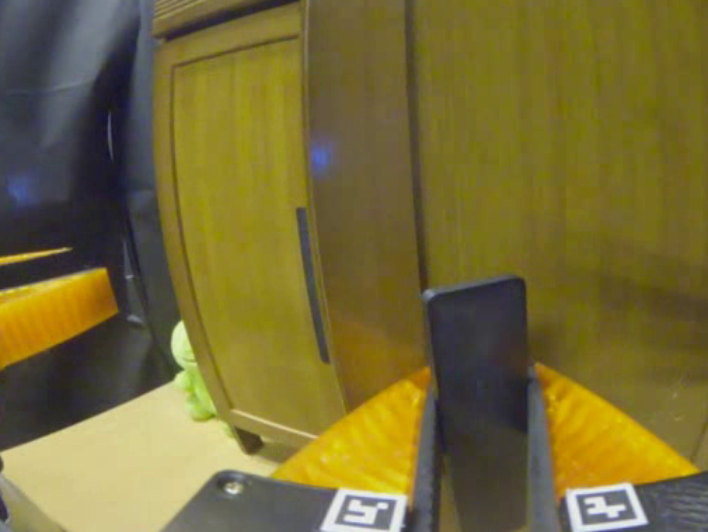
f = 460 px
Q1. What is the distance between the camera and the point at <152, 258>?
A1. roughly 33.4 in

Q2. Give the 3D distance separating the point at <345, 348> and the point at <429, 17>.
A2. roughly 5.4 in

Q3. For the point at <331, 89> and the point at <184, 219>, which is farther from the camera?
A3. the point at <184, 219>

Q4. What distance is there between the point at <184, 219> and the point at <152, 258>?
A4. roughly 18.1 in

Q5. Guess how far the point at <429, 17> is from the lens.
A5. roughly 5.2 in

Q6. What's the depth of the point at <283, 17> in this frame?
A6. roughly 12.8 in

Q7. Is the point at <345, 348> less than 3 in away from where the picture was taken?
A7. no

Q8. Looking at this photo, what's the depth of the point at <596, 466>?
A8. roughly 3.2 in

